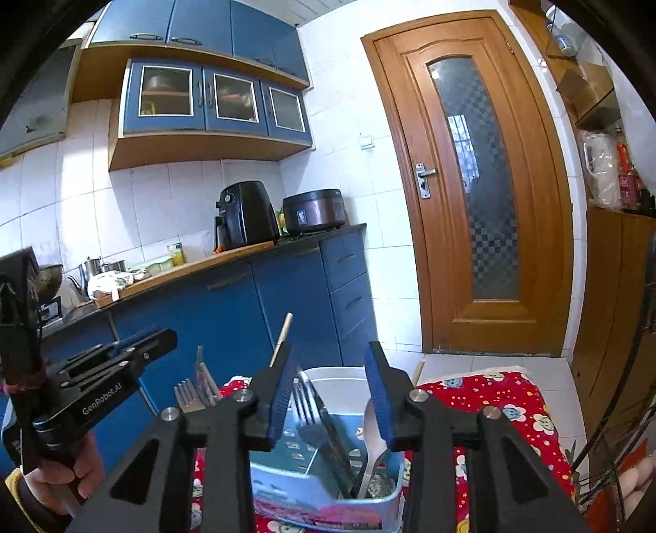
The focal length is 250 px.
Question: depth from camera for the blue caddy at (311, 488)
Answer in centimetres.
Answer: Estimated at 12.7 centimetres.

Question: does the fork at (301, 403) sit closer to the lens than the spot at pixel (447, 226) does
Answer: yes

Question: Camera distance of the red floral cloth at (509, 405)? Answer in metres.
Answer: About 0.254 metres from the camera.

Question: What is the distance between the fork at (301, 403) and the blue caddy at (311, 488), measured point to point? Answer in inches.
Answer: It comes to 2.6 inches.

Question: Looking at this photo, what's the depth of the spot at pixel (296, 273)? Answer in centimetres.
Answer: I'd estimate 95.9 centimetres.

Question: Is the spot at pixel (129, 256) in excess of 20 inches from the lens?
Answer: yes

